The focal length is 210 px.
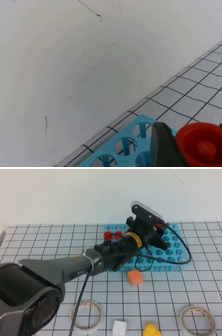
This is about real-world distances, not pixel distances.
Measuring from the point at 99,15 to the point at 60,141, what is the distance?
0.572 feet

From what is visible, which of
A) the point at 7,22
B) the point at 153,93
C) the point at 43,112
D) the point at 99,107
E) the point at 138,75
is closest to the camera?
the point at 7,22

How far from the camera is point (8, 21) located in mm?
201

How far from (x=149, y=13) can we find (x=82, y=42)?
130mm

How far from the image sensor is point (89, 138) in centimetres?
32.4

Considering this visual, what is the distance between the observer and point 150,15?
333mm

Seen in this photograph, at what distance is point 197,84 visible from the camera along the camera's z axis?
41.2 centimetres

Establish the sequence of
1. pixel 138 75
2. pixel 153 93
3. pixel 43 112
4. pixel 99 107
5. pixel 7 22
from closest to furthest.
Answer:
pixel 7 22
pixel 43 112
pixel 99 107
pixel 138 75
pixel 153 93

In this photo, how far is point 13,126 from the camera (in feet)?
0.778

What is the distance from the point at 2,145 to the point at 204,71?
1.303 feet

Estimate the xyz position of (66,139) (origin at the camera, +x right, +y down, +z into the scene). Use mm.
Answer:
(-64, 74, 294)

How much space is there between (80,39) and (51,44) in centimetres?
3.9

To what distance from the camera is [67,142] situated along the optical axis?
0.298 m

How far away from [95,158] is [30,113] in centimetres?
9.3

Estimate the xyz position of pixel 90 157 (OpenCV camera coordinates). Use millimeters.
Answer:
(-23, 75, 222)

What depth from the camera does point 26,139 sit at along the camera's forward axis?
0.834ft

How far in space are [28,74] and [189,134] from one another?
182mm

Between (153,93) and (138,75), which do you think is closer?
(138,75)

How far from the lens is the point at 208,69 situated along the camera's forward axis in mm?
458

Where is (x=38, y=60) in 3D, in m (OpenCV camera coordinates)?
(-0.081, -0.027, 0.233)

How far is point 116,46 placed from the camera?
30.6cm

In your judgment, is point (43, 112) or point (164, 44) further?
point (164, 44)

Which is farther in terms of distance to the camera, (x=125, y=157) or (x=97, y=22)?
(x=97, y=22)
